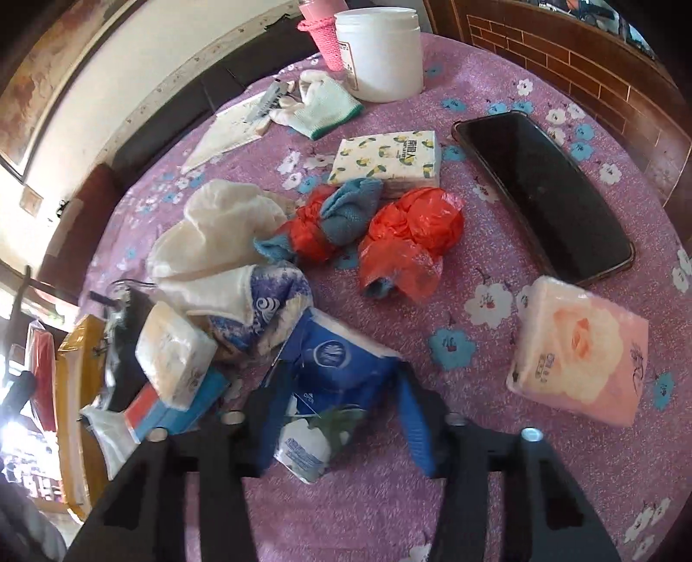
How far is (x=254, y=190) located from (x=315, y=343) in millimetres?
98

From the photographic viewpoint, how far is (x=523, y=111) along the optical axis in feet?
0.485

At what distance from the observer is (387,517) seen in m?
0.096

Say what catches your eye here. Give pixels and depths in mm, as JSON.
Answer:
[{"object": "blue tissue pack", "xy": [332, 366], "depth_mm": 109}]

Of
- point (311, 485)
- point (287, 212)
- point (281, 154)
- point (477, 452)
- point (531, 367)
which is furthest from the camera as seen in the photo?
point (281, 154)

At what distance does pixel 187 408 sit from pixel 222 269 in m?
0.087

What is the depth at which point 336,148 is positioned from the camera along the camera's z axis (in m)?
0.212

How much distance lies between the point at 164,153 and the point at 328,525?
1.686 meters

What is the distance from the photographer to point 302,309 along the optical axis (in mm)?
136

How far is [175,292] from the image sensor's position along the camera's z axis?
14.7 centimetres

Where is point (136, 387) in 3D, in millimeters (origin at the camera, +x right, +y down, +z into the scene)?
(-158, 69, 150)

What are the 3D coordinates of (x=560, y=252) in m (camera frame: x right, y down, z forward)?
(0.121, -0.026, 0.109)

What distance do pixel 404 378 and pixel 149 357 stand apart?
0.152 meters

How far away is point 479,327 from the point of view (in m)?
0.118

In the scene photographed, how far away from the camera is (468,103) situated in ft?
0.592

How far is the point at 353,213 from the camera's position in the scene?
0.149m

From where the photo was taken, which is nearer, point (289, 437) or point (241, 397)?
point (289, 437)

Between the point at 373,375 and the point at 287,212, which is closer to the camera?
the point at 373,375
